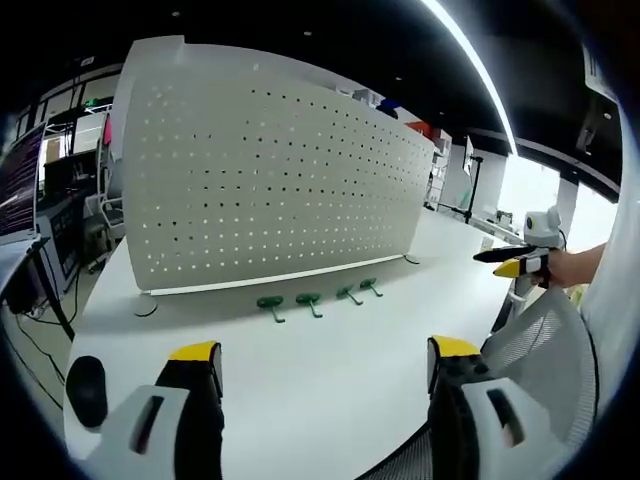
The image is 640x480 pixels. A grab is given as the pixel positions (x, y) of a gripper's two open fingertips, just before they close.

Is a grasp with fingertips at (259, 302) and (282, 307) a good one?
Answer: No

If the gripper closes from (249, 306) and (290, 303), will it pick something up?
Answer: Yes

